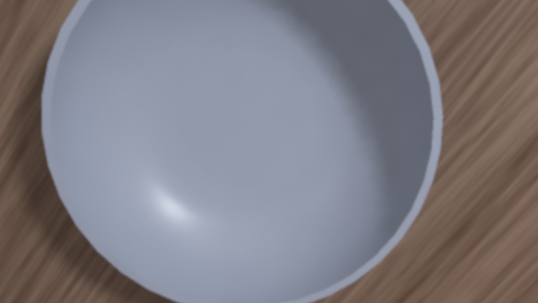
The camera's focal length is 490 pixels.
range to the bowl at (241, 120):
19.3 centimeters
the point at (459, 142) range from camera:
20.0 centimeters
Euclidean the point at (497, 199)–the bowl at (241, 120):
11.4 centimeters
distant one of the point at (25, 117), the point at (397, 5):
the point at (25, 117)
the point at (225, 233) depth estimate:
20.0 centimeters
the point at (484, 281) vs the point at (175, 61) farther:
the point at (484, 281)
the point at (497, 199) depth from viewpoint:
20.7 centimeters
